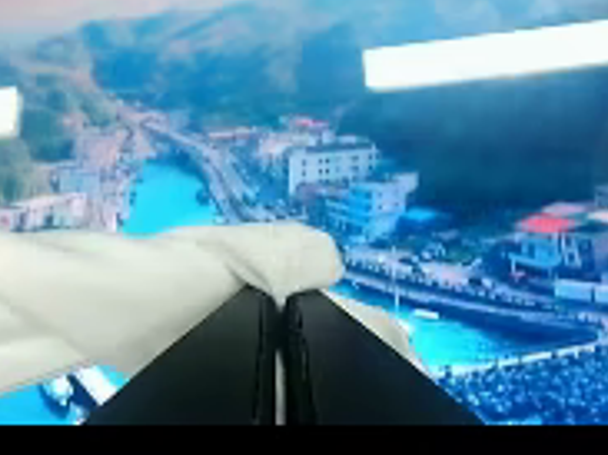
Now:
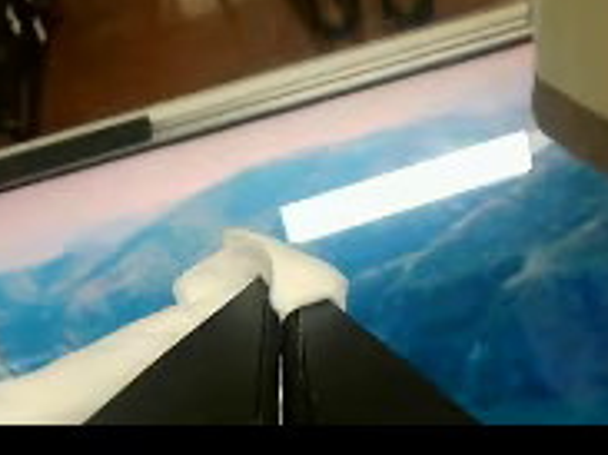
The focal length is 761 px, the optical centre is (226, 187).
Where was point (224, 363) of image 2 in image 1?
on the gripper
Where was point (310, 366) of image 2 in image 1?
on the gripper
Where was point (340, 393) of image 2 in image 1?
on the gripper
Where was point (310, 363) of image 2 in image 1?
on the gripper
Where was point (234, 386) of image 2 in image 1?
on the gripper
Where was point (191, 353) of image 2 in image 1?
on the gripper
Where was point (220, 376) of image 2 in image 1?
on the gripper
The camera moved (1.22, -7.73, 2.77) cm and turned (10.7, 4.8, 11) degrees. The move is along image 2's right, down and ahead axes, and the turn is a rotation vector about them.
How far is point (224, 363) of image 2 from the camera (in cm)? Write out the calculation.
Match in image 1: it moves with the camera, so can't triangulate
Estimated depth: about 11.7 cm
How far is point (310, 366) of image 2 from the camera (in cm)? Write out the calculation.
Match in image 1: it moves with the camera, so can't triangulate
Estimated depth: about 11.8 cm
